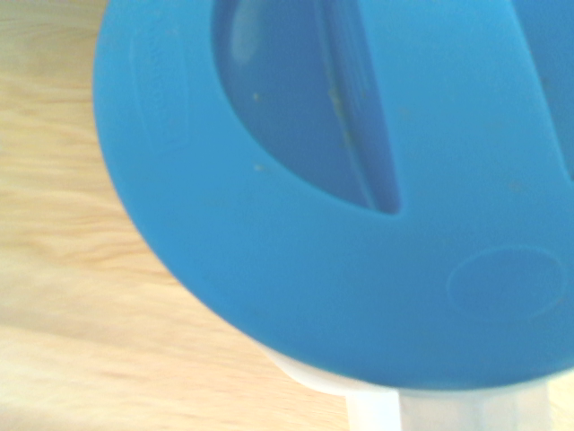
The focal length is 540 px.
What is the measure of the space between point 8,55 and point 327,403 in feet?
1.22

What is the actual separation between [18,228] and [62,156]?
2.50 inches

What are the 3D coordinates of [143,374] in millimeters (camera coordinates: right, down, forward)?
(-103, 117, 390)

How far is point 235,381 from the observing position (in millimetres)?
390

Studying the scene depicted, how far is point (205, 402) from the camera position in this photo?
386 mm

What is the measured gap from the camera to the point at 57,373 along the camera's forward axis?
39.0 centimetres

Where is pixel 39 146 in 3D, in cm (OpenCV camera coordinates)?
(-19.4, -5.0, 42.9)

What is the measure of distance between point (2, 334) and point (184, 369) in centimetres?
13.5

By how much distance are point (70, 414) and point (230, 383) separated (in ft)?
0.37

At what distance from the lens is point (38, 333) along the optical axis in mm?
397

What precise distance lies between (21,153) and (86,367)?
0.17 meters

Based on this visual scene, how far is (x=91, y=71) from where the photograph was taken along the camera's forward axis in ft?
1.46

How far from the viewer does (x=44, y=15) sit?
1.499ft

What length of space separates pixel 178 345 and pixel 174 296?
0.04 m

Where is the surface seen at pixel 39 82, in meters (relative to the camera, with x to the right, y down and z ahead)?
(-0.200, -0.104, 0.442)

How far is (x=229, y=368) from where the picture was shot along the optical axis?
39.2 centimetres

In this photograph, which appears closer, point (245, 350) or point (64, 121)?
point (245, 350)

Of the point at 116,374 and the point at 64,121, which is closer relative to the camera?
the point at 116,374

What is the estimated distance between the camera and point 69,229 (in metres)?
0.41

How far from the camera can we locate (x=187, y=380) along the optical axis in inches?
15.34

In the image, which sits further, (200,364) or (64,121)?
(64,121)
